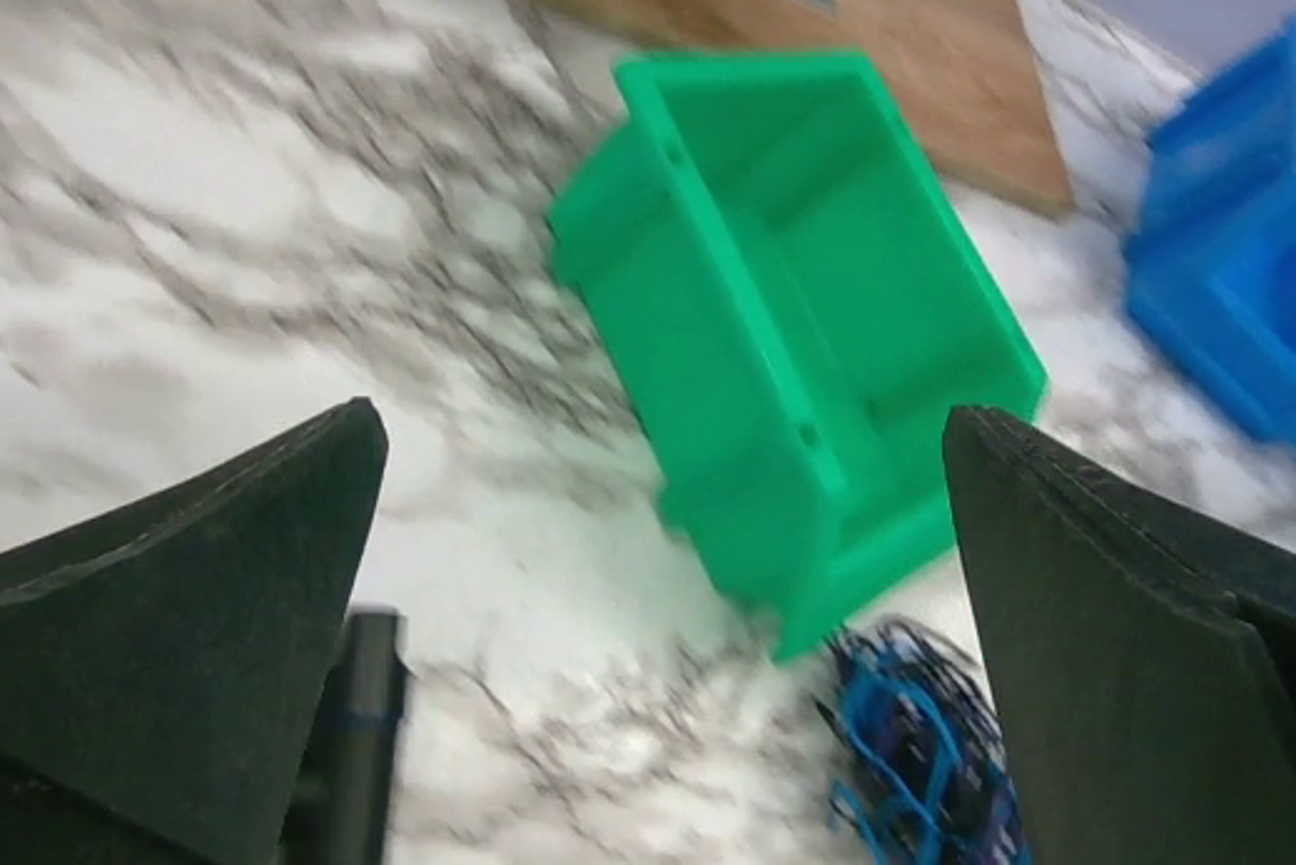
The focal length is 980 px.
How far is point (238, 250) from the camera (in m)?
0.282
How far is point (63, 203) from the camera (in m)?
0.261
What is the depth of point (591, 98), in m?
0.390
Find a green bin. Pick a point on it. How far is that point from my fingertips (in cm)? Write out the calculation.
Where the fingertips would meet: at (667, 432), depth ≈ 14.9 cm
Green bin: at (766, 253), depth ≈ 39.6 cm
Ahead = object depth - fingertip depth = 39.6 - 14.9 = 24.7 cm
Right of the fingertips ≈ 2.9 cm
Down from the fingertips ≈ -4.1 cm
Total distance = √(ahead² + right² + down²) = √(24.7² + 2.9² + (-4.1)²) = 25.2 cm
